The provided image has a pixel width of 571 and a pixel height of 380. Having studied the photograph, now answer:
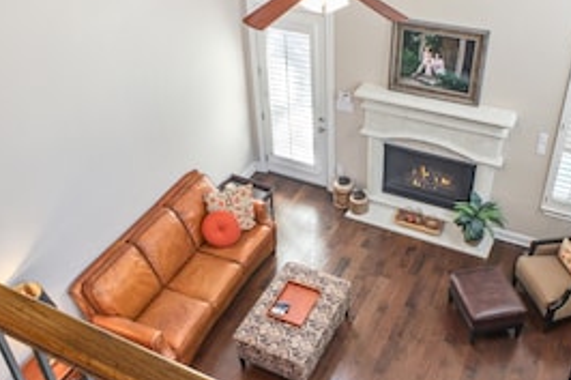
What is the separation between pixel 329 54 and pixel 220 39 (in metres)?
1.20

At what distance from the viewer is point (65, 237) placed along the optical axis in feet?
17.7

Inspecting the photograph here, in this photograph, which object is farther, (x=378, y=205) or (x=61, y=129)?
(x=378, y=205)

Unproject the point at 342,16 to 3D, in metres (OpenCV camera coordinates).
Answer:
(0.58, -1.79, 6.35)

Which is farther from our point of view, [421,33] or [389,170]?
[389,170]

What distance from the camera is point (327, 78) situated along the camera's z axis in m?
6.83

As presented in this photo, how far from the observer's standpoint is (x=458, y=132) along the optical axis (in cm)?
633

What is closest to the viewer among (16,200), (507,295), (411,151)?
(16,200)

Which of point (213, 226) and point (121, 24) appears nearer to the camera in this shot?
point (121, 24)

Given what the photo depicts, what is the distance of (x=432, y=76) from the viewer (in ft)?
20.5

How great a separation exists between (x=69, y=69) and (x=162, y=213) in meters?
1.81

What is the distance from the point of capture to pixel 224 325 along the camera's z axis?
6148mm

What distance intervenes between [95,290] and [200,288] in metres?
1.00

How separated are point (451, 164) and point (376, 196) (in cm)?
100

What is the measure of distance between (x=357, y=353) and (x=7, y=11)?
4008mm

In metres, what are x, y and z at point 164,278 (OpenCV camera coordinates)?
(-1.16, 0.82, 6.12)

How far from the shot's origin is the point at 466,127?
20.4 feet

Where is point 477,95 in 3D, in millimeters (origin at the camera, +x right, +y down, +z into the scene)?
(1866, -932, 6102)

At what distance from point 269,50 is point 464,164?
2.47m

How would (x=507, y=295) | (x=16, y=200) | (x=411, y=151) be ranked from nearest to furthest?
1. (x=16, y=200)
2. (x=507, y=295)
3. (x=411, y=151)

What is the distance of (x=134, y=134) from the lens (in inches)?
231

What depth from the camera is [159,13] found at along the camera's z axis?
5763 mm

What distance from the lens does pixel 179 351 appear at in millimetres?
5528
